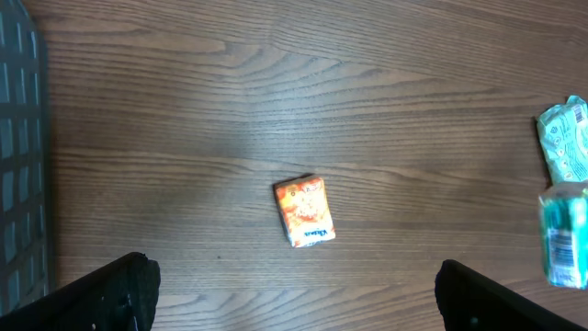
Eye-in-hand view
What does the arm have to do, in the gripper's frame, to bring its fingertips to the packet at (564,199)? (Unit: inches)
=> The hand-frame displacement from the fingertips to the packet at (564,199) is 8.7 in to the right, 2.3 in down and 5.3 in forward.
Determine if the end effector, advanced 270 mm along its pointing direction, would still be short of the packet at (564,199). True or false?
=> false
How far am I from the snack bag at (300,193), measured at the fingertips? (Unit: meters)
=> approx 0.230 m
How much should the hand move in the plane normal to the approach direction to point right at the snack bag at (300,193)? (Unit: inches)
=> You'd move 0.2 in to the right and 3.8 in down.
